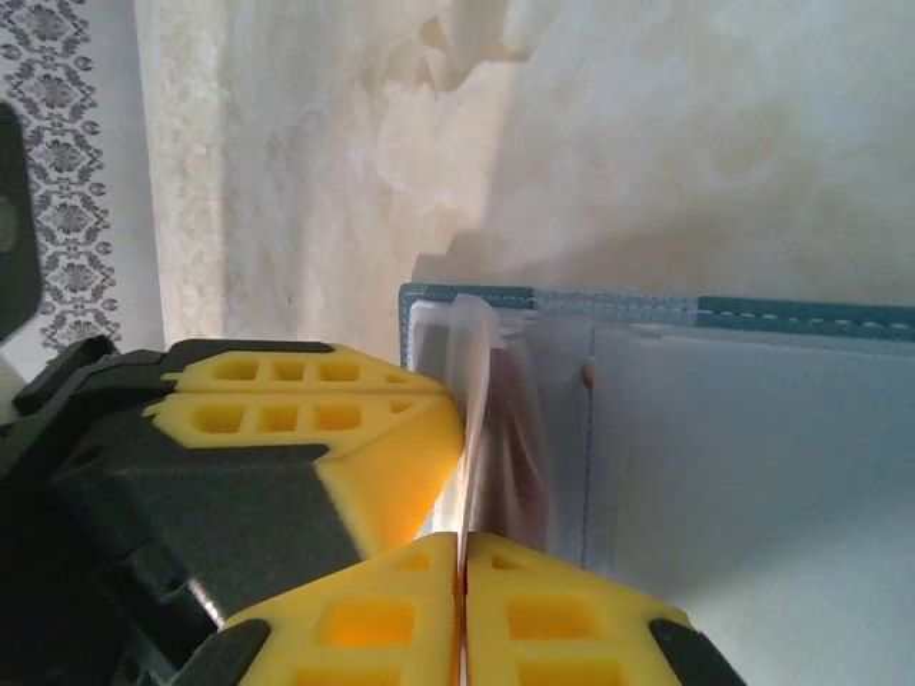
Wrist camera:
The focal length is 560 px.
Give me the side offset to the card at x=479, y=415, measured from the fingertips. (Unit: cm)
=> Right 0.4 cm.
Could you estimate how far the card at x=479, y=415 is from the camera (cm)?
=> 12.3 cm.
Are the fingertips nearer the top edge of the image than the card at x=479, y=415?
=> No.
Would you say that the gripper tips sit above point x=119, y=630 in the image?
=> Yes.
